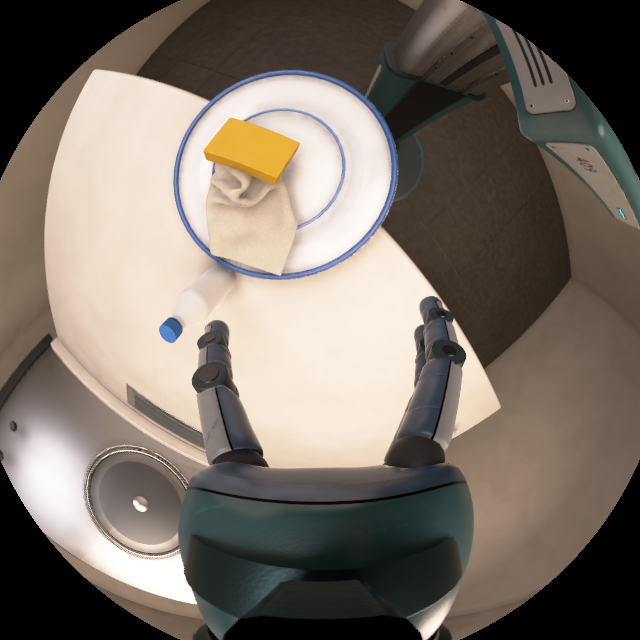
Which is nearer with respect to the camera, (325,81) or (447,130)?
(325,81)

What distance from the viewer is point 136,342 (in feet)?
1.81

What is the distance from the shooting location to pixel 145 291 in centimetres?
44.6

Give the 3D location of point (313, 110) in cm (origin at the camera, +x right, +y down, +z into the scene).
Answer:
(-1.2, -37.3, 24.2)

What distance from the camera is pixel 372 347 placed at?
53.2 centimetres

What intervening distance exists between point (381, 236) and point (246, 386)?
58.0 cm

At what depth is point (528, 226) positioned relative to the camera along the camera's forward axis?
1000mm

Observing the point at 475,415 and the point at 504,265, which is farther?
the point at 504,265

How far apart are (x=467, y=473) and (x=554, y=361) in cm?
141.5

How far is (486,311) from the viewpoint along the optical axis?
4.768 feet

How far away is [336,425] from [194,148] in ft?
3.10

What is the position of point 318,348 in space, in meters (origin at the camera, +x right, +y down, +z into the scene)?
(-0.004, 0.073, 0.536)

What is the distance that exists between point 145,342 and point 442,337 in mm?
810

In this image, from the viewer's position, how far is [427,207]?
106.6 cm

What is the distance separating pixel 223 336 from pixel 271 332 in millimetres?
416

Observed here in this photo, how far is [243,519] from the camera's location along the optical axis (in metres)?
0.02

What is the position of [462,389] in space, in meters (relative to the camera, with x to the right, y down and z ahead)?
(0.548, 0.267, 0.650)

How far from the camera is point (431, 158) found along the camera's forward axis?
0.89 m

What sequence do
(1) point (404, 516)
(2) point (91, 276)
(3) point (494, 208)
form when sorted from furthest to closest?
(3) point (494, 208) → (2) point (91, 276) → (1) point (404, 516)

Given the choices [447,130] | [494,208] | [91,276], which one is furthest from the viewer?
[494,208]

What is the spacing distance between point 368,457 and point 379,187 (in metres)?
1.20

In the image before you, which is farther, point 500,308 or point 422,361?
point 500,308

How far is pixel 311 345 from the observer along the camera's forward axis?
1.741 feet
